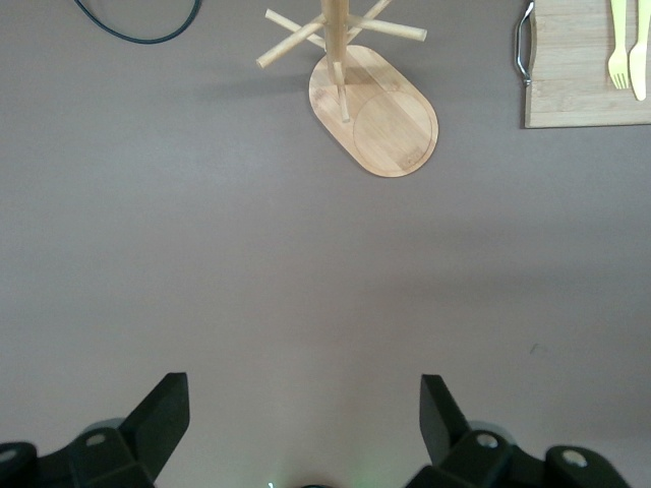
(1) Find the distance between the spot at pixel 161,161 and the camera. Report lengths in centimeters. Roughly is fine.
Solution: 62 centimeters
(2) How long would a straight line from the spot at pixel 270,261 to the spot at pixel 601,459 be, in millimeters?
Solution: 573 millimeters
